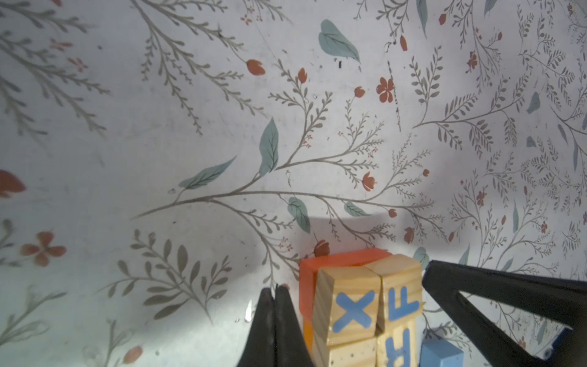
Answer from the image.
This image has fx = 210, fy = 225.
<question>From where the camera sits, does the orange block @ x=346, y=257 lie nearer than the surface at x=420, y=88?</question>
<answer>yes</answer>
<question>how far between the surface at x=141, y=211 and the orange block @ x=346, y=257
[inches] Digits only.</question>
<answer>4.4</answer>
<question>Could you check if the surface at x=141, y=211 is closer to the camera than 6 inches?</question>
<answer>yes</answer>
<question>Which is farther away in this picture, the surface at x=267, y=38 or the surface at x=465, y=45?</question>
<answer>surface at x=465, y=45</answer>
